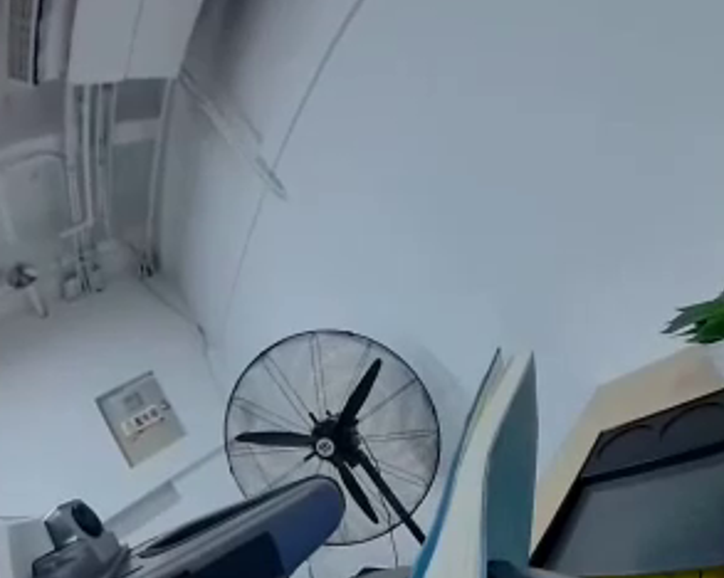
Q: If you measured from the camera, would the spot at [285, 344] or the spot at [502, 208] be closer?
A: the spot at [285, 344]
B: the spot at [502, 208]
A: B
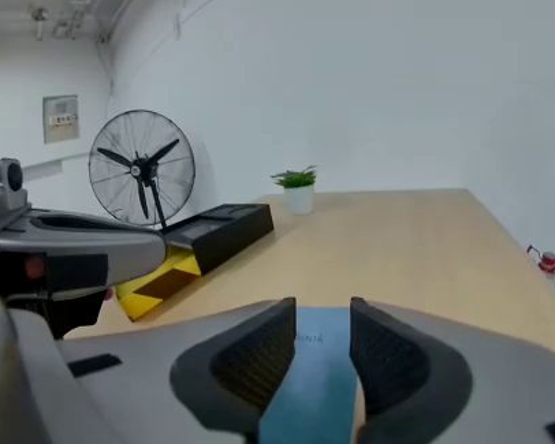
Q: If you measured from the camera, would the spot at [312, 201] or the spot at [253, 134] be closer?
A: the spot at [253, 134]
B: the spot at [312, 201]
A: B
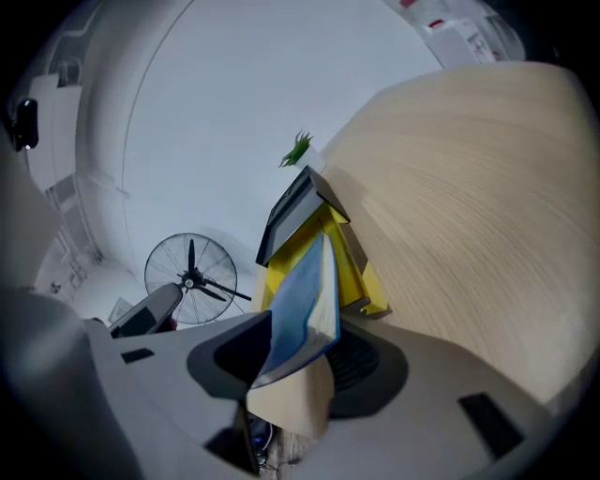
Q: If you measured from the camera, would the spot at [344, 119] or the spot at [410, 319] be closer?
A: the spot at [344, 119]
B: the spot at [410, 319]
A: B
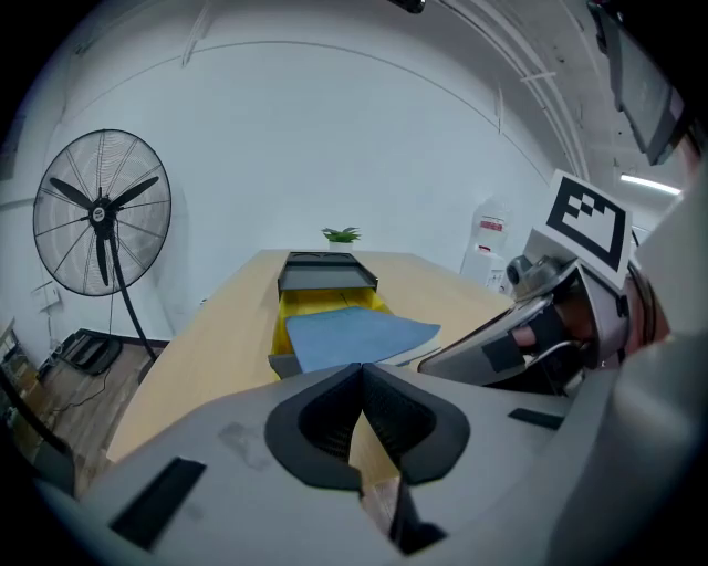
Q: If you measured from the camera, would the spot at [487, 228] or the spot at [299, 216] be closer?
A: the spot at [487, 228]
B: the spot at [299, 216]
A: B
